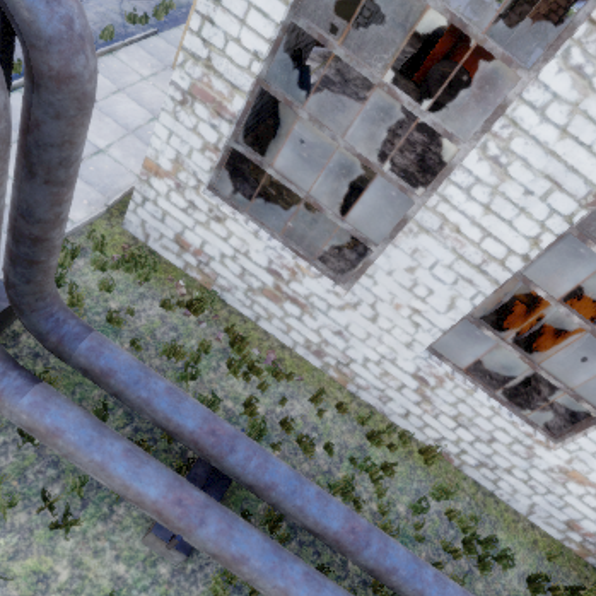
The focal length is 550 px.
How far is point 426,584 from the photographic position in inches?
283

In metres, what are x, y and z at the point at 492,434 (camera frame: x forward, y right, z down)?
(9.64, 3.46, 2.45)

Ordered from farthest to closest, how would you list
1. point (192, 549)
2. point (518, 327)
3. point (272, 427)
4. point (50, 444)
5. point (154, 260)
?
1. point (518, 327)
2. point (154, 260)
3. point (272, 427)
4. point (192, 549)
5. point (50, 444)

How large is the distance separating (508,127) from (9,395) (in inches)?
263

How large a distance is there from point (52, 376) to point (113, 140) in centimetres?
573

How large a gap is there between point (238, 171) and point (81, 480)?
24.6 feet

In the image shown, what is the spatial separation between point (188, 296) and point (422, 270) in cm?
422

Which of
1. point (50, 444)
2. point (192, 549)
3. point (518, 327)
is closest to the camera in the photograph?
point (50, 444)

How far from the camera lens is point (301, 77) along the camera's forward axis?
40.7 ft

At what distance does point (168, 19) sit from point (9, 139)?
13085mm

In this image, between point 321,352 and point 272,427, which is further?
point 321,352

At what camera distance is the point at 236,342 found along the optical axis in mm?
9505

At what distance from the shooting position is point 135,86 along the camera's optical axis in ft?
42.7

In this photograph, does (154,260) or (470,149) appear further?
(154,260)

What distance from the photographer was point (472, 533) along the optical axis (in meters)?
9.60

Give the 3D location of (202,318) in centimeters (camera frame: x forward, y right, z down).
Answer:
(978, -172, 39)

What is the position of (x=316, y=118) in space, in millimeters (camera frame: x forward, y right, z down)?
(7802, 257, -2486)

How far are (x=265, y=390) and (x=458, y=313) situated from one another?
11.2 ft

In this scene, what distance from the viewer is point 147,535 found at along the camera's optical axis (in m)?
6.80

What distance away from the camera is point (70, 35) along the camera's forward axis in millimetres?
4493

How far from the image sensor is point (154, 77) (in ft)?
44.5

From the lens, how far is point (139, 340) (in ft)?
28.1

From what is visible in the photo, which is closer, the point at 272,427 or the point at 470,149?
the point at 470,149
